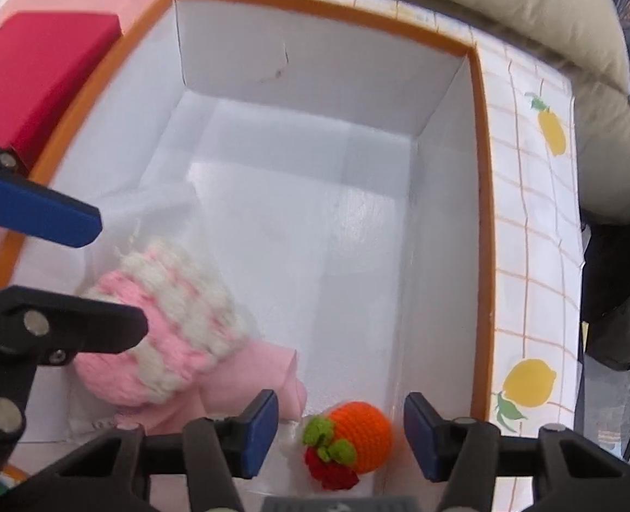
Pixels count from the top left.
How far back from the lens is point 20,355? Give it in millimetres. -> 69 millimetres.
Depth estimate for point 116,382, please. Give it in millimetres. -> 190 millimetres.
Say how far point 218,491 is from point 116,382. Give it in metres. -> 0.158 metres.
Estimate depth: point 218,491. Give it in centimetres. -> 6.0 centimetres.
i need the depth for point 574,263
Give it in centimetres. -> 34.1 centimetres.
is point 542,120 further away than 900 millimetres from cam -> No.
